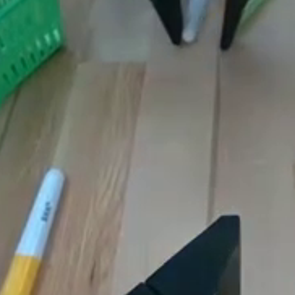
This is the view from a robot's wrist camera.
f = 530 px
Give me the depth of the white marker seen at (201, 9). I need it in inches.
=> about 13.8 inches
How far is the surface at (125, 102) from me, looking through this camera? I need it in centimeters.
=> about 31.8 centimeters
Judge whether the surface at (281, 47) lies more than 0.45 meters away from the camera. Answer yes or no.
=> no
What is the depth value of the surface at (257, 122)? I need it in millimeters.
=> about 289 millimeters
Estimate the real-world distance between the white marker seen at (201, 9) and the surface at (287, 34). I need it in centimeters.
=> about 6.3 centimeters
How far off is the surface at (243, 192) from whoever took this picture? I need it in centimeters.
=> about 26.6 centimeters
